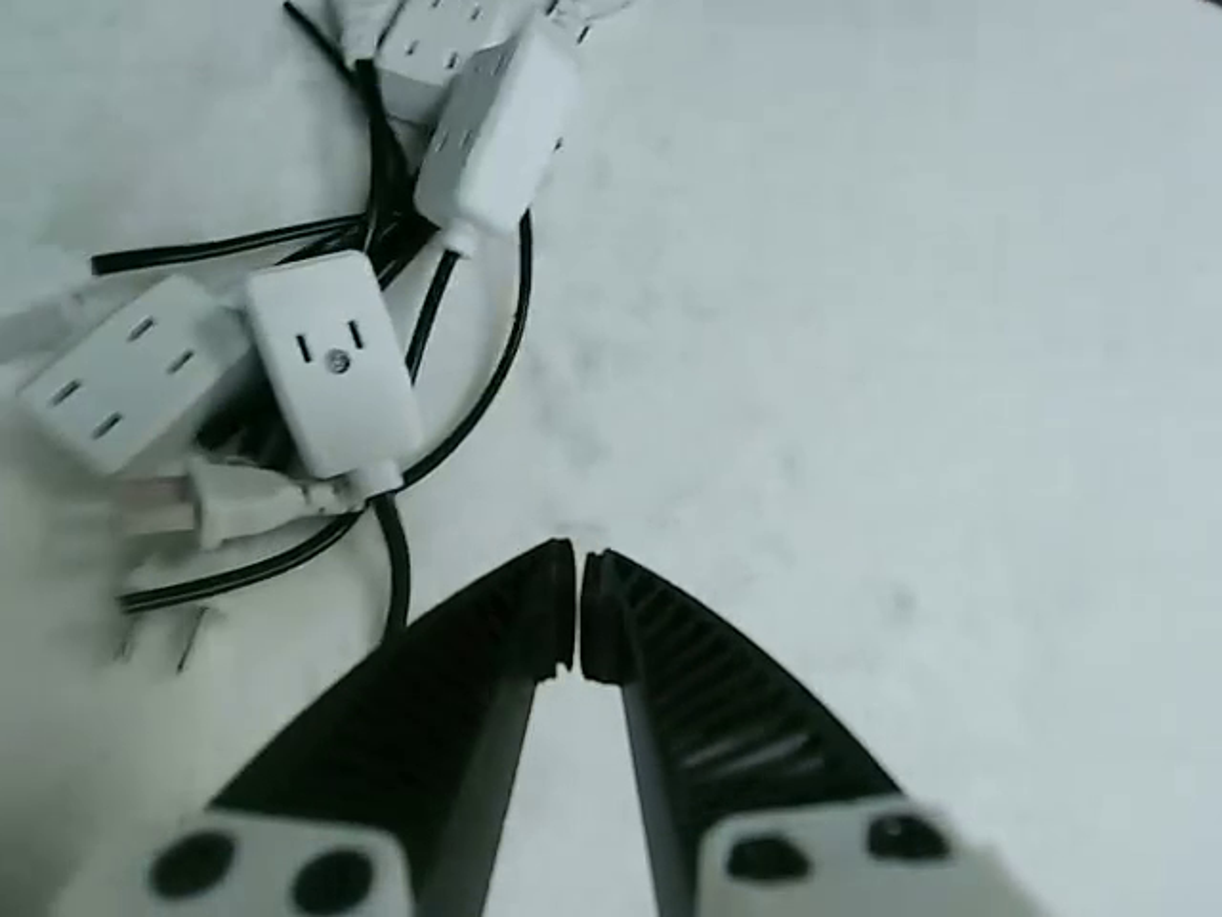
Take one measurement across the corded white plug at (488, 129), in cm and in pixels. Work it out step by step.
True size: about 3.3 cm
Edge pixels: (444, 109), (550, 157)
Size in the image = sqrt((550 - 444)^2 + (157 - 109)^2) = 116 px
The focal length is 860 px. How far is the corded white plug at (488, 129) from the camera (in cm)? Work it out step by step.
Depth = focal length * true size / size in the image = 860 * 3.3 / 116 = 24.5 cm
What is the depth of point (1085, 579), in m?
0.26
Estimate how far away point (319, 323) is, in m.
0.20
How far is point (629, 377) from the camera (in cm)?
24.8
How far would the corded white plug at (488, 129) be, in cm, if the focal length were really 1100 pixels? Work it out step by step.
Depth = focal length * true size / size in the image = 1100 * 3.3 / 116 = 31.3 cm
